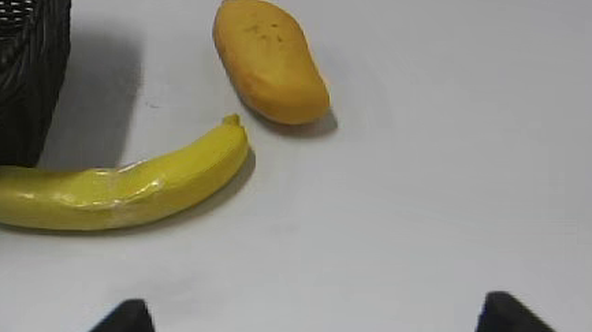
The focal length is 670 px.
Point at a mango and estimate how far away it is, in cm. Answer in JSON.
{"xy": [270, 62], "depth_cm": 44.1}
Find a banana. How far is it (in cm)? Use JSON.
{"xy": [104, 183], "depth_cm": 38.9}
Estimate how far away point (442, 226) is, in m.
0.412
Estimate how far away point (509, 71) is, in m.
0.505
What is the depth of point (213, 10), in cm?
54.4
